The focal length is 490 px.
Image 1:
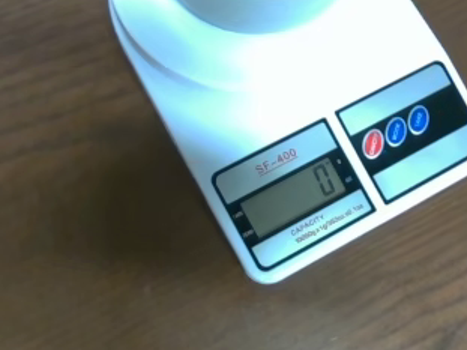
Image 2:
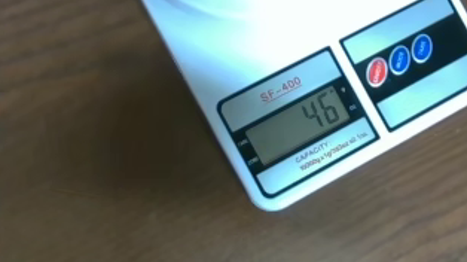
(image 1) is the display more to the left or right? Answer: right
